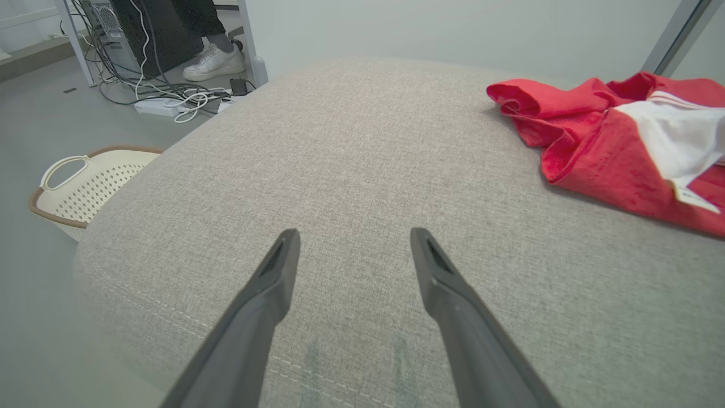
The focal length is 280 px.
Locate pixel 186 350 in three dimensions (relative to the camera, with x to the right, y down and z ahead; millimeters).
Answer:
(-105, 80, 163)

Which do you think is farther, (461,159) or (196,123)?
(196,123)

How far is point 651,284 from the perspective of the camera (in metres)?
0.154

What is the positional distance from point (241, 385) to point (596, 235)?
0.699ft

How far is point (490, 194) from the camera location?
0.661ft

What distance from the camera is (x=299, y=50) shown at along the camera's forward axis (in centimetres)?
79.2

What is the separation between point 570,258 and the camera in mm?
166

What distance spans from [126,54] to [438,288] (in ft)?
5.466

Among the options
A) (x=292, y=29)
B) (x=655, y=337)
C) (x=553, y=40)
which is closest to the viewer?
(x=655, y=337)

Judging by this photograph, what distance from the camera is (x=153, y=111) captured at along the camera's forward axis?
3.896ft

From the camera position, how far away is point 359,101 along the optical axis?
1.024 ft

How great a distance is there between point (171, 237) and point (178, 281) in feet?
0.125

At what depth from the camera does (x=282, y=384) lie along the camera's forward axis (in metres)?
0.142

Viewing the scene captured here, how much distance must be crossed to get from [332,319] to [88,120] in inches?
63.69

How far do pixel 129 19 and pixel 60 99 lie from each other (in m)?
0.669

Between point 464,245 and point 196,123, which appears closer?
point 464,245

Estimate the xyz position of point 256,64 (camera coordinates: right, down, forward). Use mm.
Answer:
(-334, -488, 882)

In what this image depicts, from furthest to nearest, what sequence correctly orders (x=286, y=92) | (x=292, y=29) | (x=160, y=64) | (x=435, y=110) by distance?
(x=160, y=64) → (x=292, y=29) → (x=286, y=92) → (x=435, y=110)

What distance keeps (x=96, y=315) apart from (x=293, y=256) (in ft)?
0.695

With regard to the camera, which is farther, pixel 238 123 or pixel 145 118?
pixel 145 118

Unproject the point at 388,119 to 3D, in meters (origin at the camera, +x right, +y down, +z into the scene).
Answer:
(0.028, -0.097, 0.277)

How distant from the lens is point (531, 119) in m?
0.227

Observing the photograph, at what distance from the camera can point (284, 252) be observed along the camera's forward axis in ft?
0.295
